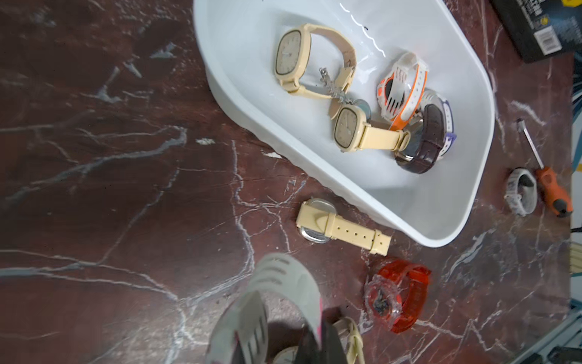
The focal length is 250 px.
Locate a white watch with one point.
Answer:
[522, 189]

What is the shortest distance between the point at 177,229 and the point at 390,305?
0.18 metres

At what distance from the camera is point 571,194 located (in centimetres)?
49.0

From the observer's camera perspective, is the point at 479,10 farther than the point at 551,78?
No

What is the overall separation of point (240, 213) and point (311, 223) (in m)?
0.06

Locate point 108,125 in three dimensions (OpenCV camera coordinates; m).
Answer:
(-0.107, -0.031, 0.165)

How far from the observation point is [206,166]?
186 millimetres

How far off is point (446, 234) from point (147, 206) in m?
0.22

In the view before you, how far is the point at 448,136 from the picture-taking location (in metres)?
0.23

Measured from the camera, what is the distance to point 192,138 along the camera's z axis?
18.3 centimetres

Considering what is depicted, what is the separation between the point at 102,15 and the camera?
0.542 feet

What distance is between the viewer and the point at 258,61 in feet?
0.65

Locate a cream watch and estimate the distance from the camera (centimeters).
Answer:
(333, 225), 19.3 centimeters

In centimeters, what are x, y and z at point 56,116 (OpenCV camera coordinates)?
(-12.8, -3.3, 15.7)

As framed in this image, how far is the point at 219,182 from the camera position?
7.46 inches

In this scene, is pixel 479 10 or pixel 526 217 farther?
pixel 526 217

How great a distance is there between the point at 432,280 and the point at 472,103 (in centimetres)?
19.0

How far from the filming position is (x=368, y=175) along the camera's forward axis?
24.1 centimetres

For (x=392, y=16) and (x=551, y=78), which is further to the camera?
(x=551, y=78)
